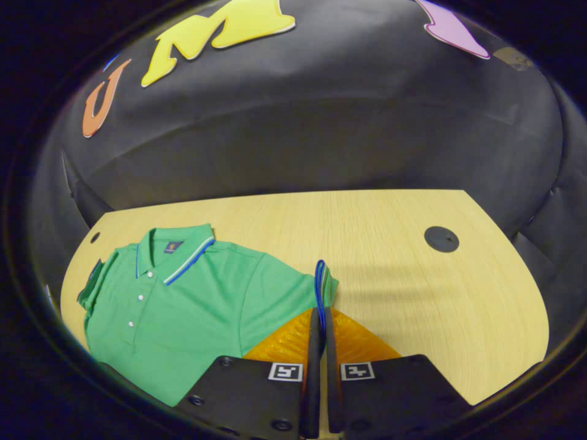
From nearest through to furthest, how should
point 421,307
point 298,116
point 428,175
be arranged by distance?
point 421,307
point 298,116
point 428,175

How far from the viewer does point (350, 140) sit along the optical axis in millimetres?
287

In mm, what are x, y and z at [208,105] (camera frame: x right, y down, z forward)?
(-156, -225, 264)

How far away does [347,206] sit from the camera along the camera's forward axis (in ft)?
1.010

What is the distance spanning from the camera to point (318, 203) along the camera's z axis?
32.7cm

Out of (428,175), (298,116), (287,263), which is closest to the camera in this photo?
(287,263)

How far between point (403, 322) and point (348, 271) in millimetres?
88

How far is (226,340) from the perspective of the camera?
149 mm

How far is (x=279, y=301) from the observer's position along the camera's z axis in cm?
18.9

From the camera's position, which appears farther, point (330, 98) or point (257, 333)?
point (330, 98)

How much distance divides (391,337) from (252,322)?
0.440ft

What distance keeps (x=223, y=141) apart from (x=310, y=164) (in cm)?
16.8

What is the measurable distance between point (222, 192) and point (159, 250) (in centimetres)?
19.2

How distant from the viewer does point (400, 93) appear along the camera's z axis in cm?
20.7

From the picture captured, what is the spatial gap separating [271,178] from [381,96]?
256mm

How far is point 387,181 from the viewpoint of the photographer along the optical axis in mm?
332

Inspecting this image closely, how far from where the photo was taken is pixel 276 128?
0.950ft

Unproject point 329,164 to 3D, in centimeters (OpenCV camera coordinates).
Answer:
(6.2, -11.0, 32.7)

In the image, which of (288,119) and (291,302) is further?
(288,119)

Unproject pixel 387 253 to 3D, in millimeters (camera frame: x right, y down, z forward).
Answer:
(113, 46, 213)

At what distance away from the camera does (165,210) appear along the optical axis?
0.407 metres

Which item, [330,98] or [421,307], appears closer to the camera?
[421,307]

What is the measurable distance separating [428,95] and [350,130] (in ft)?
0.518
